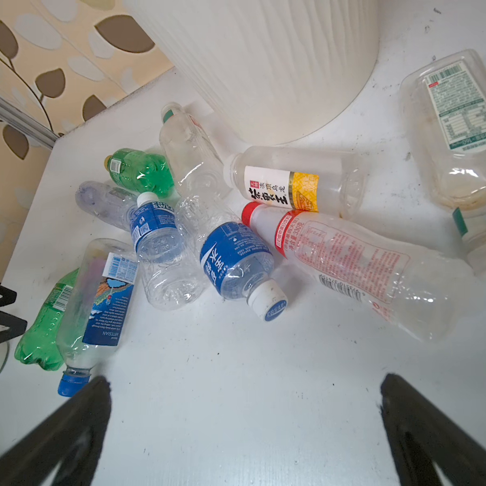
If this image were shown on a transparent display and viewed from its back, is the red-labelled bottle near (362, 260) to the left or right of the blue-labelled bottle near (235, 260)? left
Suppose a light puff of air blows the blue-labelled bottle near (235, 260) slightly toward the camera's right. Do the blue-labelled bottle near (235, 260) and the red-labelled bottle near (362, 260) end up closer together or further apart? closer together
